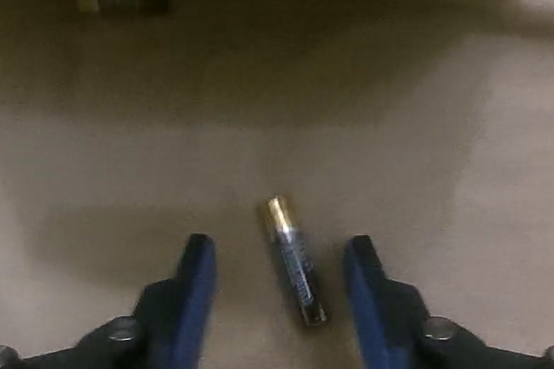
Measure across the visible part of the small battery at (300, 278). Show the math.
True size ≈ 4.4 cm
Edges: (269, 199), (319, 325)
Apparent size = √((319 - 269)² + (325 - 199)²) = 136 px
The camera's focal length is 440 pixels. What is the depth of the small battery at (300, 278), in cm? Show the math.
Distance = focal length × true size / apparent size = 440 × 4.4 / 136 = 14.2 cm
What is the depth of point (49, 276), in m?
0.155
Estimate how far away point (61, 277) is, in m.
0.153
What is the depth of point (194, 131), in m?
0.149
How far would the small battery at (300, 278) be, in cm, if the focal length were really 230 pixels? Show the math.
Distance = focal length × true size / apparent size = 230 × 4.4 / 136 = 7.4 cm
